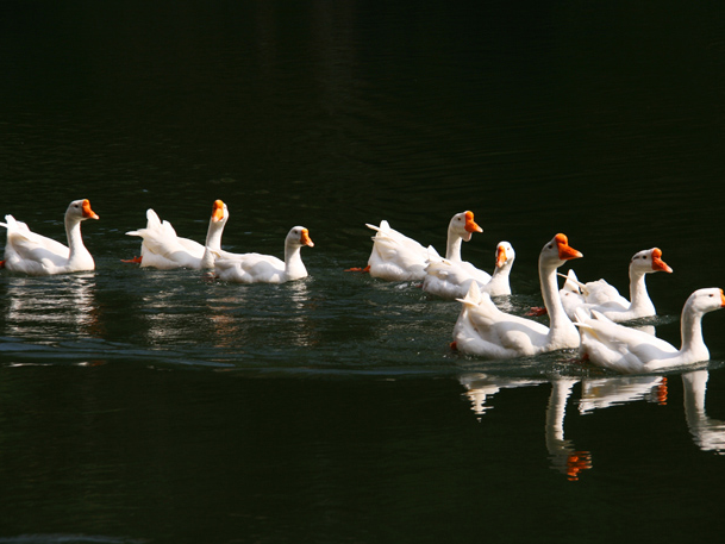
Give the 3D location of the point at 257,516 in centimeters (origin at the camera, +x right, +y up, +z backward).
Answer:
(-76, -177, -812)

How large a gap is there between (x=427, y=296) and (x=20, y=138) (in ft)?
57.7

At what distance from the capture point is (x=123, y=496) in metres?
8.44

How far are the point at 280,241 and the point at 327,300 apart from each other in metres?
3.79

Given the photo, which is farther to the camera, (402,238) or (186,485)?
(402,238)

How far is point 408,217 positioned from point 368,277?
3.82 meters

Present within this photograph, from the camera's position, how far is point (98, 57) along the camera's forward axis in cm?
4664

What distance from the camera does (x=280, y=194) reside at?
72.7 ft

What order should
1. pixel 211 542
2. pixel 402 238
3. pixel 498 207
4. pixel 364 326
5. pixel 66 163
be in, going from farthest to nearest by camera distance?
pixel 66 163 > pixel 498 207 > pixel 402 238 > pixel 364 326 > pixel 211 542

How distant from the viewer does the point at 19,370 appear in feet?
38.7

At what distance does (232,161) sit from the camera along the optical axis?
25955 millimetres

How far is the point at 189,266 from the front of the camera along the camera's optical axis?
17.1 m

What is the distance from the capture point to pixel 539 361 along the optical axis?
38.3 ft

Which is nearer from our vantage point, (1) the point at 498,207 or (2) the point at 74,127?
(1) the point at 498,207

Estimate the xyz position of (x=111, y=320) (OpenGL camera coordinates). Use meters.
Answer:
(-3.15, -0.61, -14.02)

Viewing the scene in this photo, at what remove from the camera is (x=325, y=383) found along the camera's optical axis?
36.6 ft

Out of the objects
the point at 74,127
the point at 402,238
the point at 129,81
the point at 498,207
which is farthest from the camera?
the point at 129,81

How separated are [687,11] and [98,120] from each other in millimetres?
30270

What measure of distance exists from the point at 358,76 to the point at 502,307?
2548 centimetres

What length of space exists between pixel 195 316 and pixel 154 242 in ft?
10.1

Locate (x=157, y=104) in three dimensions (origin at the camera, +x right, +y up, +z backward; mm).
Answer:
(-6370, 5222, -34782)

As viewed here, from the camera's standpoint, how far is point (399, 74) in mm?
38725

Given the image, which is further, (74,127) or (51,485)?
(74,127)
